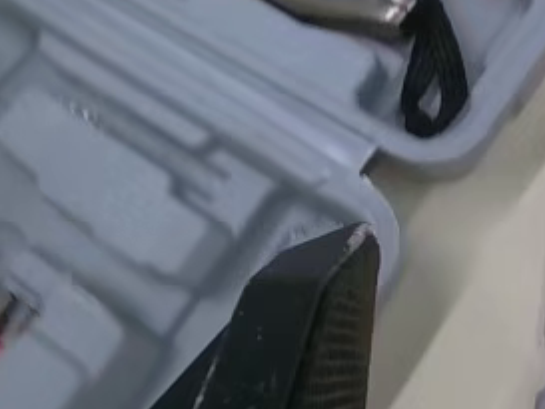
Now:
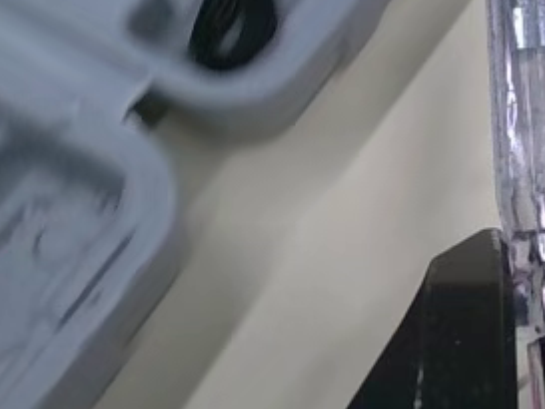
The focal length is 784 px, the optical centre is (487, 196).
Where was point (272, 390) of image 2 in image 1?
[470, 373]
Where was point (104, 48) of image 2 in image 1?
[342, 123]
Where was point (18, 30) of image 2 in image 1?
[283, 107]
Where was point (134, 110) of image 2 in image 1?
[365, 166]
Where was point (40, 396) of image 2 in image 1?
hidden
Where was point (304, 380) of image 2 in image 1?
[493, 366]
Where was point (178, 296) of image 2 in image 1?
[400, 301]
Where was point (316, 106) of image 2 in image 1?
[497, 149]
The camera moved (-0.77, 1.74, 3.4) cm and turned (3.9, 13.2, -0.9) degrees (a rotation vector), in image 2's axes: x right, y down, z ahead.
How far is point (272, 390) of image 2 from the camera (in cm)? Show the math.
In image 1: (470, 373)
Lens distortion: small
Corrected for the turn = (470, 373) rotated by (-3.9, -13.2, 0.9) degrees = (280, 435)
Disparity in y = 435 - 390 = 45 px
Pixels from centre = 435 - 196 = 239 px
Depth = (focal length · move down - pixels from centre · move ahead) / disparity = (784 · 1.74 - 239 · 3.4) / 45 = (1364.16 - 812.6) / 45 = 551.56 / 45 = 12.3 cm
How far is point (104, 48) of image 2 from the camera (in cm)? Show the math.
In image 1: (342, 123)
Lens distortion: small
Corrected for the turn = (342, 123) rotated by (-3.9, -13.2, 0.9) degrees = (145, 170)
Disparity in y = 170 - 48 = 122 px
Pixels from centre = 170 - 196 = -26 px
Depth = (focal length · move down - pixels from centre · move ahead) / disparity = (784 · 1.74 - (-26) · 3.4) / 122 = (1364.16 - (-88.4)) / 122 = 1452.56 / 122 = 11.9 cm
